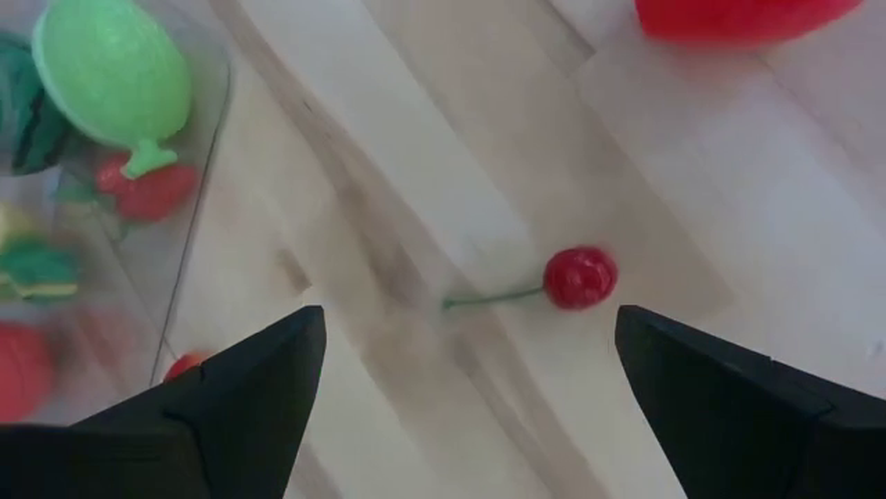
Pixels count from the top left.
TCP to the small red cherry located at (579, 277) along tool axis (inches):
1.6
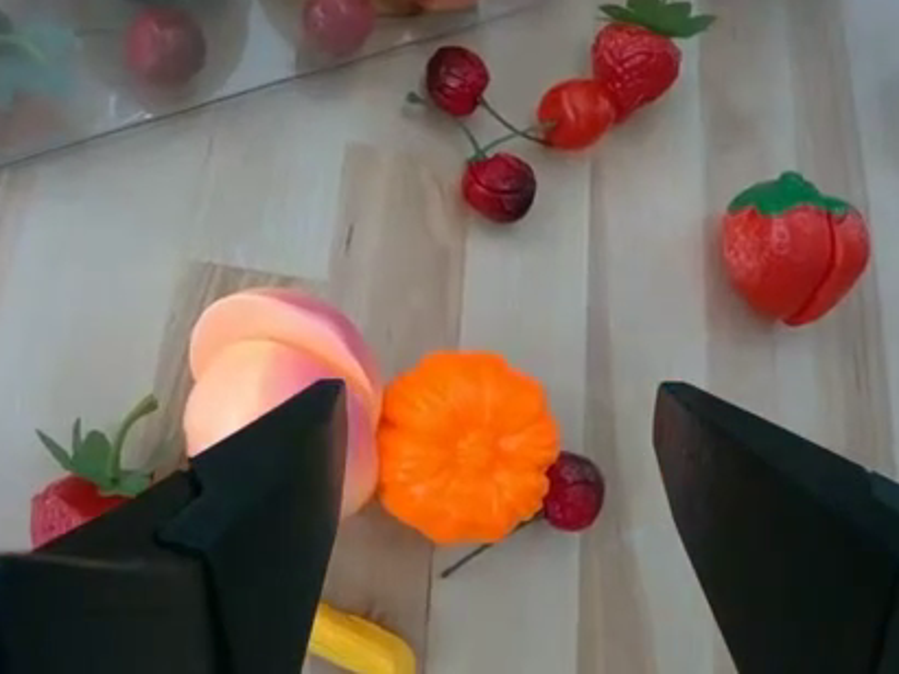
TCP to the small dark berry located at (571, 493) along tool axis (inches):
2.8
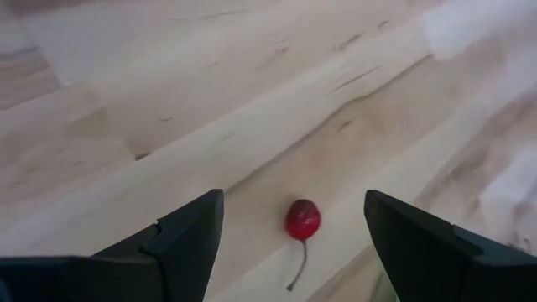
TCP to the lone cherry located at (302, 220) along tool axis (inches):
1.6
